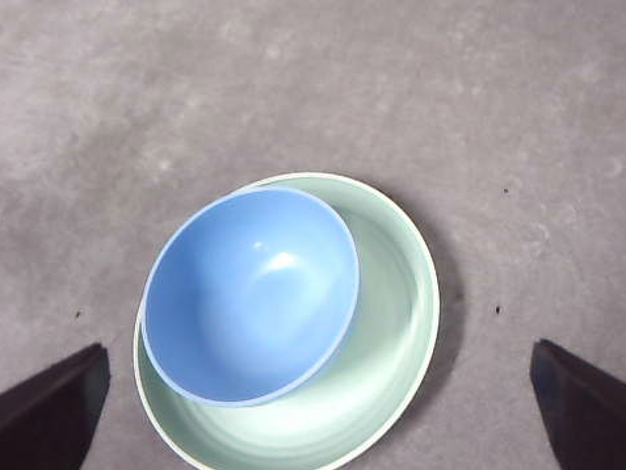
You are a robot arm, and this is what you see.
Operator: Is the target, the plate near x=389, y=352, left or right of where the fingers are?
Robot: right
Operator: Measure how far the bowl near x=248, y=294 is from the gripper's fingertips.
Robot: 11.2 inches
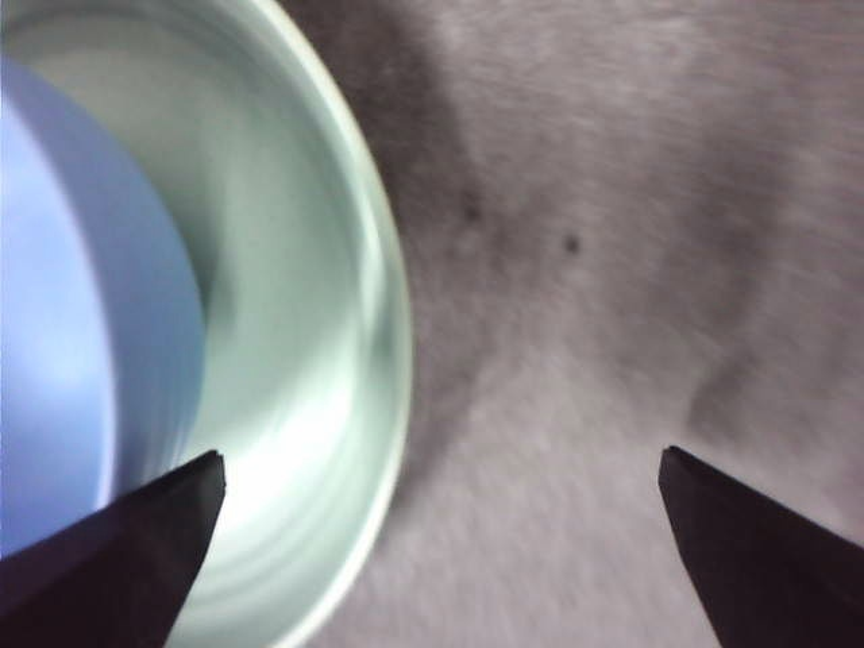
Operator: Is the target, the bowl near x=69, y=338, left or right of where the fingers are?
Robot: left
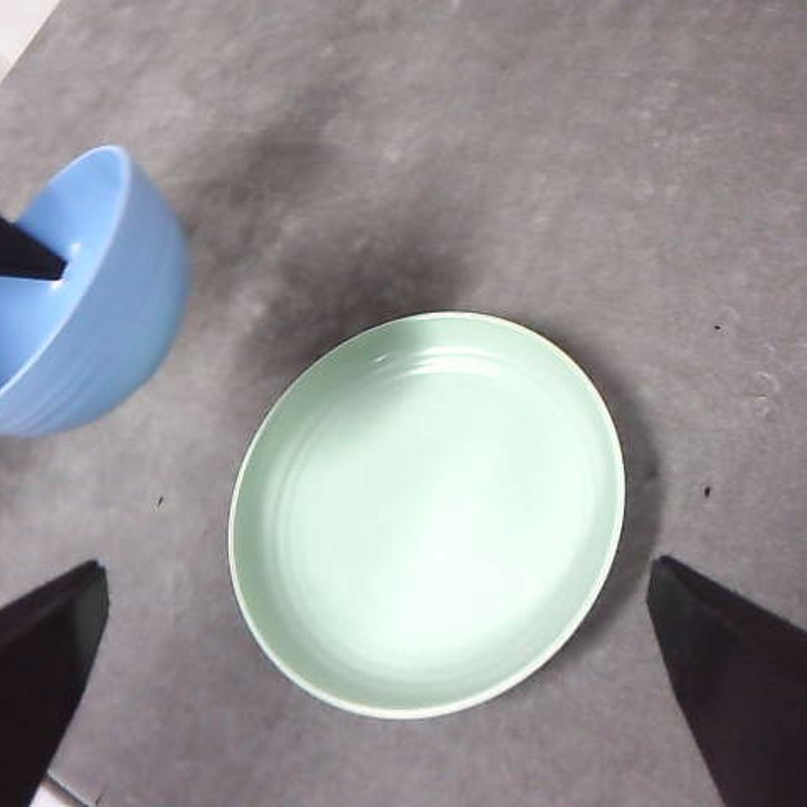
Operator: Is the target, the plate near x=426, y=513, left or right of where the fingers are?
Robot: right
